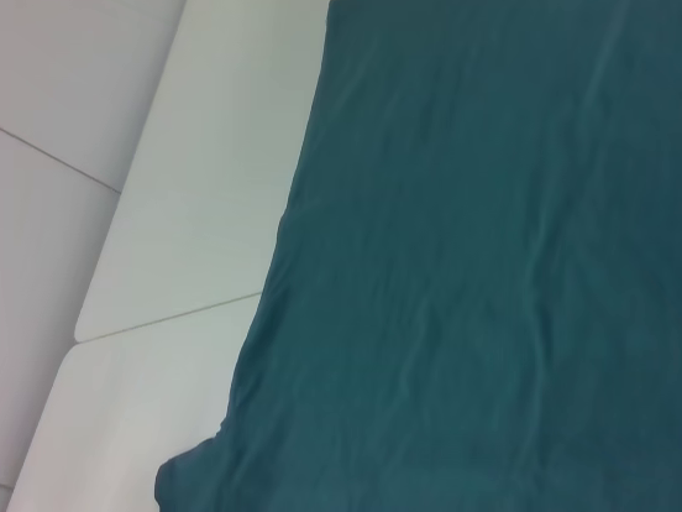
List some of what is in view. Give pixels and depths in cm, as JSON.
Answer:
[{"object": "blue shirt", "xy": [491, 262], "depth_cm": 43.8}]

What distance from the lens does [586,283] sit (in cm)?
38.5

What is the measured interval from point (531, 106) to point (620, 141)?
76 millimetres

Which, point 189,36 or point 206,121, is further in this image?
point 189,36

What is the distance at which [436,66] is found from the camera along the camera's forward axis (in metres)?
0.563

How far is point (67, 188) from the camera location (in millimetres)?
913

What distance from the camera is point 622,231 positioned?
38.3cm

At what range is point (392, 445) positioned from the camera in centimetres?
43.4

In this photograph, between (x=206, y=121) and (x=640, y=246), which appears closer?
(x=640, y=246)

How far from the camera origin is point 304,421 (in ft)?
1.633

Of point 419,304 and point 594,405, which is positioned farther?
point 419,304

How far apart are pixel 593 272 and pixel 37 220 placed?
2.291 feet

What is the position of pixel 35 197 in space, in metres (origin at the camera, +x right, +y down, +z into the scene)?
(-0.360, -0.069, 0.886)

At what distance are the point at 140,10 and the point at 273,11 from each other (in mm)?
270

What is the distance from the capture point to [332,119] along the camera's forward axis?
2.102 ft

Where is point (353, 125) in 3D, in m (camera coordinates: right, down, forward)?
(0.011, -0.107, 0.612)

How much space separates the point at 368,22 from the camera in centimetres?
66.8

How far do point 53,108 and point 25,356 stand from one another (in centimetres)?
30.0
